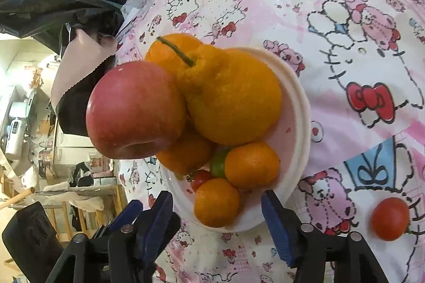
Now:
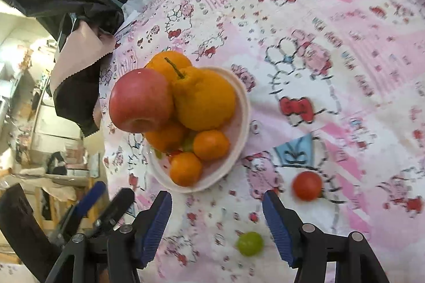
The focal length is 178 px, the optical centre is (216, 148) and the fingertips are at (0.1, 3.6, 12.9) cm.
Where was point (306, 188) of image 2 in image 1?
[391, 223]
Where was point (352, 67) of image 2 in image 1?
[424, 40]
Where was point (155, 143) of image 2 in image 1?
[170, 165]
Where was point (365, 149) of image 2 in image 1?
out of view
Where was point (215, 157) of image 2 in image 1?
[260, 182]
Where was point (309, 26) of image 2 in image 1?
out of view
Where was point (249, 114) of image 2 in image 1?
[305, 111]
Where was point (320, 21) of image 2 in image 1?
out of view
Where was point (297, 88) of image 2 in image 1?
[365, 69]
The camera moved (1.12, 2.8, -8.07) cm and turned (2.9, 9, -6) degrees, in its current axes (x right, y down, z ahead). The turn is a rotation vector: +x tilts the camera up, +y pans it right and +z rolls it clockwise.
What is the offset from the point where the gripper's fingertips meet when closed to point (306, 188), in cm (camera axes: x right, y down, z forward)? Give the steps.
Match in image 1: (391, 223)
Lens distortion: too large to triangulate
Depth ≈ 16.2 cm
Right of the camera ≈ 9.2 cm
Down from the camera ≈ 4.1 cm
Offset = (right, down, depth) - fingertips = (9.2, 4.1, 16.2) - (0.1, 3.6, 12.9) = (9.1, 0.5, 3.3) cm
Between the fingers? no
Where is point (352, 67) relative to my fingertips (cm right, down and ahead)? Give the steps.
Match in image 1: (424, 40)
Lens distortion: too large to triangulate
Depth ≈ 15.3 cm
Right of the camera ≈ 16.6 cm
Down from the camera ≈ -9.9 cm
Offset = (right, down, depth) - fingertips = (16.6, -9.9, 15.3) - (0.1, 3.6, 12.9) = (16.5, -13.5, 2.4) cm
Between the fingers? no
